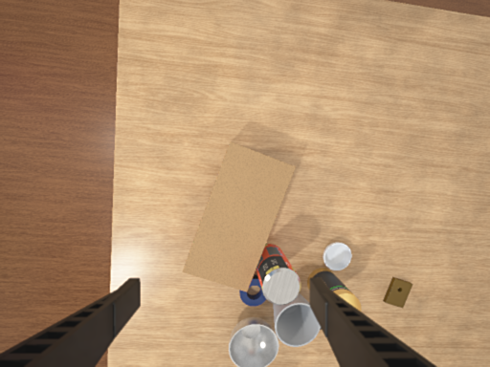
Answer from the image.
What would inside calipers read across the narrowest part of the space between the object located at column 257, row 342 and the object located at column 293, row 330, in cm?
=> 1.1
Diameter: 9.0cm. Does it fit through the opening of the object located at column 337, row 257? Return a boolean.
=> false
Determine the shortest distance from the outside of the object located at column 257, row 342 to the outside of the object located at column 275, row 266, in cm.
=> 8.4
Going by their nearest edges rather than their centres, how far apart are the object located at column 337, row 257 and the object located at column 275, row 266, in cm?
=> 8.4
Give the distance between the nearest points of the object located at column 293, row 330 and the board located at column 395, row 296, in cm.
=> 19.3
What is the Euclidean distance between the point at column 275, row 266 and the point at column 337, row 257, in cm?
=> 19.7
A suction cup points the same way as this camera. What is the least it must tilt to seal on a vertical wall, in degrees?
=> 82
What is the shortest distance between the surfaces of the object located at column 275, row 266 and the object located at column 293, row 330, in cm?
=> 3.1
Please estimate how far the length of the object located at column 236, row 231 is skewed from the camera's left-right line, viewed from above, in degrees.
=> 69
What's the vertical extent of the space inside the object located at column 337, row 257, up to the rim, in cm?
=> 1.4
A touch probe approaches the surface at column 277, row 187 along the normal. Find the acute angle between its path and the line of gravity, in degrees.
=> 0
